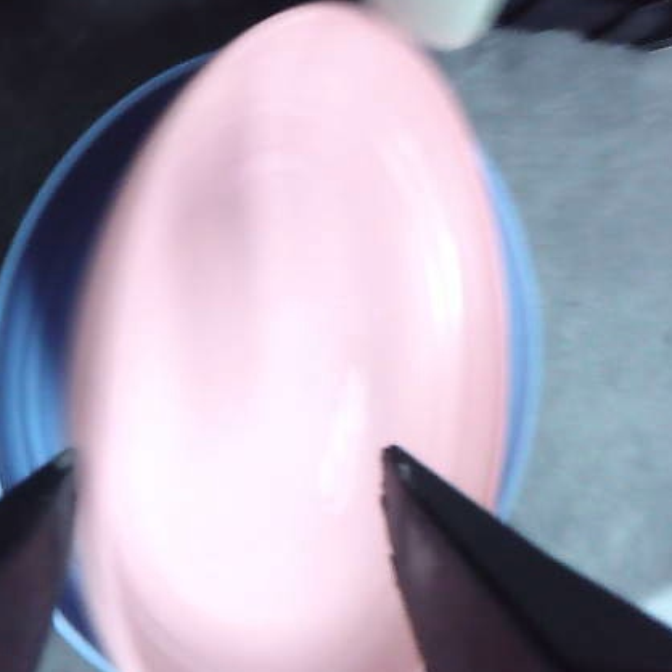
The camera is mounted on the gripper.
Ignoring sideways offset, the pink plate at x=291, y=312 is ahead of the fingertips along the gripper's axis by 9.7 centimeters.
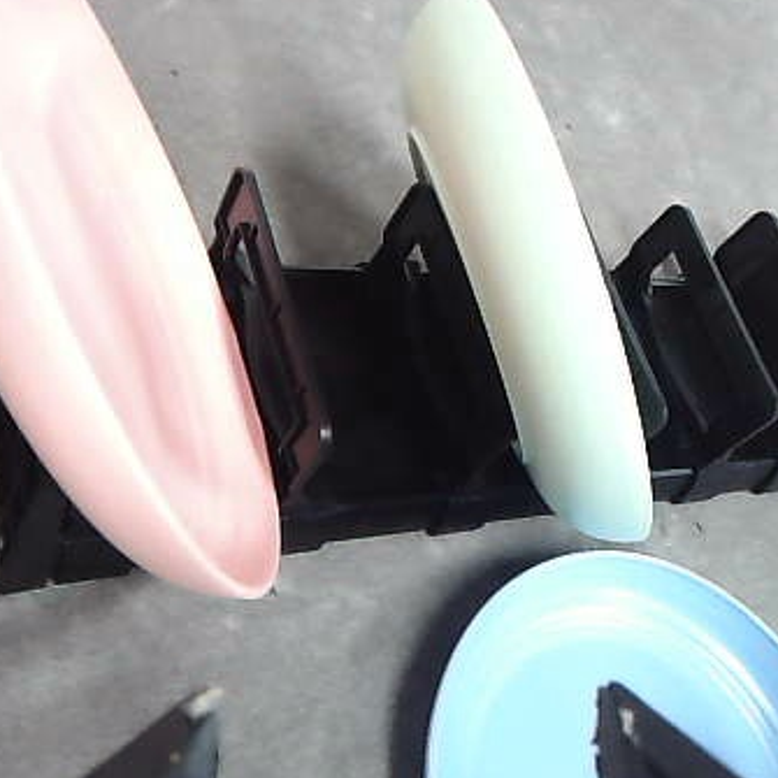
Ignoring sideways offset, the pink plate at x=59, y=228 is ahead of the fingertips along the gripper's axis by 19.9 centimeters.
